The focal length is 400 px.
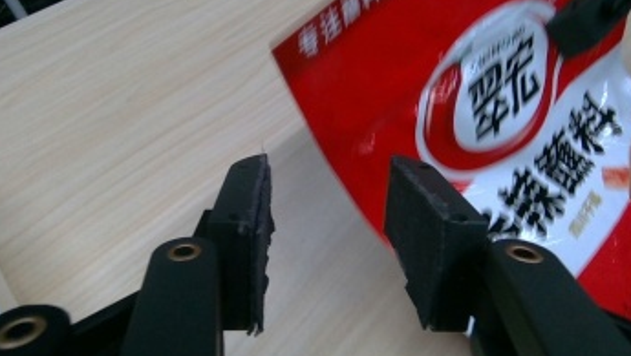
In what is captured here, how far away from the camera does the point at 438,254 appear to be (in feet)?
0.255

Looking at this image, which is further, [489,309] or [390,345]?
[390,345]

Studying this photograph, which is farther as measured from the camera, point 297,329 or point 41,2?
point 41,2

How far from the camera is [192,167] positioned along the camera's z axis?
0.262 m

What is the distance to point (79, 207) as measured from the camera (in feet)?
0.799

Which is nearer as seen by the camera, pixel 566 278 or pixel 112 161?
pixel 566 278

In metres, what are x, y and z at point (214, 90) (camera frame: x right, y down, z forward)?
(-0.079, -0.069, 0.304)

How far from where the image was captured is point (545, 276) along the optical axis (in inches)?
2.62

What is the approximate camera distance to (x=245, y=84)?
0.307 metres

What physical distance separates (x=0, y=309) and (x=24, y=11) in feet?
5.919

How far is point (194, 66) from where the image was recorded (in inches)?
12.58

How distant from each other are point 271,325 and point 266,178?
0.132m

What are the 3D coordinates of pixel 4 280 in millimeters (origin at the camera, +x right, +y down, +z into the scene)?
(-167, 55, 205)

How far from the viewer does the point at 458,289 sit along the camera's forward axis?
0.080m

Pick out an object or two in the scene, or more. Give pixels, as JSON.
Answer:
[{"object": "packet", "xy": [492, 99]}]

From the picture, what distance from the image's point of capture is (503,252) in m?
0.072

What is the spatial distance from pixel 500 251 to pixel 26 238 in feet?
0.862

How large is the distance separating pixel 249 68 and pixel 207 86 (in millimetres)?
38
